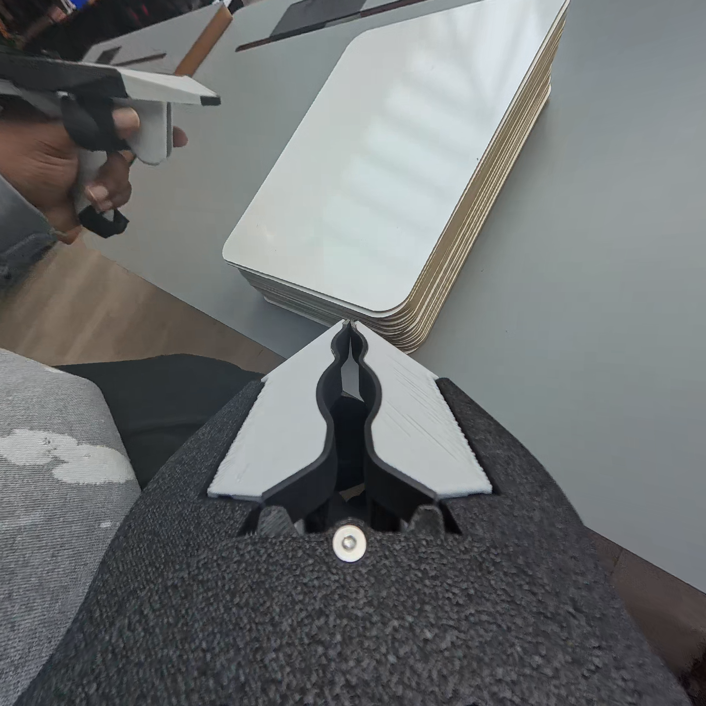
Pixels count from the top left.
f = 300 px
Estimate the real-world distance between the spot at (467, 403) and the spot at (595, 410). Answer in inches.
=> 7
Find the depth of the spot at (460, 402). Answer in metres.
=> 0.09
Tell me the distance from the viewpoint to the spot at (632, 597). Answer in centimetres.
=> 65
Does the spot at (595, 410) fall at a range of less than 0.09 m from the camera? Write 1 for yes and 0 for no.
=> 0
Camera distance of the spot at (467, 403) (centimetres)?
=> 9
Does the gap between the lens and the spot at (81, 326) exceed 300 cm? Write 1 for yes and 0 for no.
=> 0
